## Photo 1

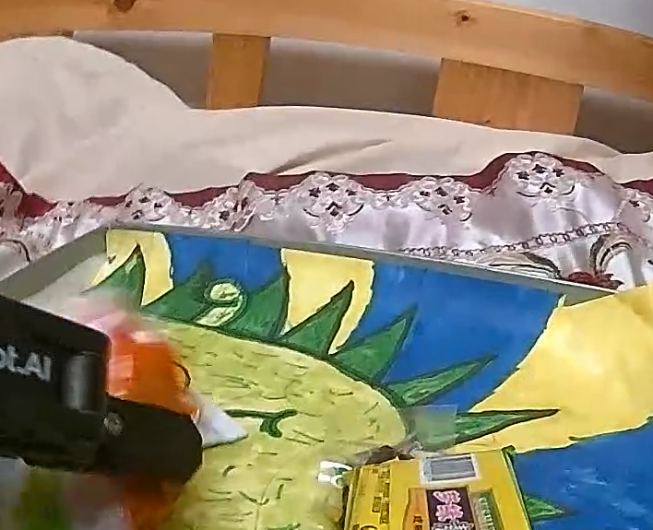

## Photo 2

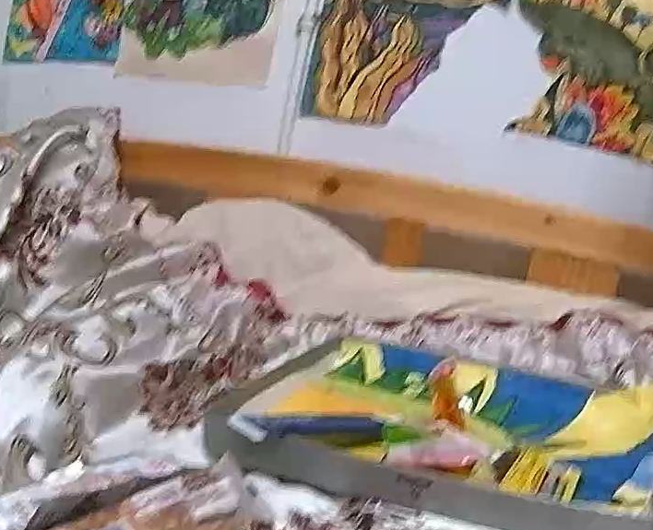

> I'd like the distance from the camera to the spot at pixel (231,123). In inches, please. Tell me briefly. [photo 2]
Close to 39.0in.
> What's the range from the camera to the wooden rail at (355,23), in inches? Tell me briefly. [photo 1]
Its depth is about 21.2in.
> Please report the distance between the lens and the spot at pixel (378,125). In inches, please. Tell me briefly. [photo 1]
Somewhere near 19.6in.
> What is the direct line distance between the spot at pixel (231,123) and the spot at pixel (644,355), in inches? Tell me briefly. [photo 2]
I get 25.4in.
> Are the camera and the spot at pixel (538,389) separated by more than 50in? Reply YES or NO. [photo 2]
NO
